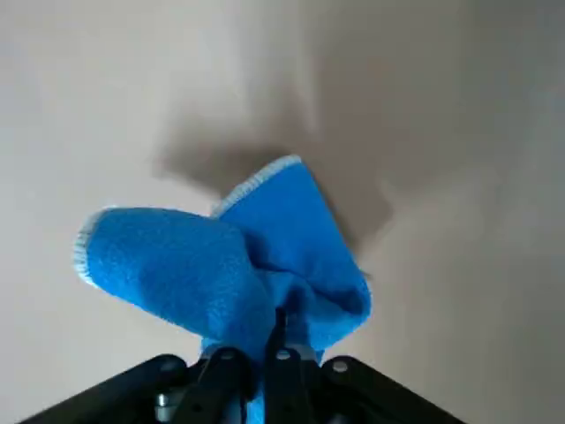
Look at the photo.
Q: Is the gap between the camera and the spot at (502,287) smaller than 10 cm?
A: no
Q: Quick one: depth of the spot at (297,96)? [centimeters]
A: The camera is 15.3 cm from the spot at (297,96).
Q: Tell me by how much the spot at (62,109) is farther from the camera than the spot at (138,367). [centimeters]
A: Just about 7.1 cm.
Q: Determine whether the spot at (134,347) is positioned farther from the camera than the spot at (343,383).
A: yes
Q: Depth reading at the spot at (35,329)? [centimeters]
A: Roughly 27.3 cm.
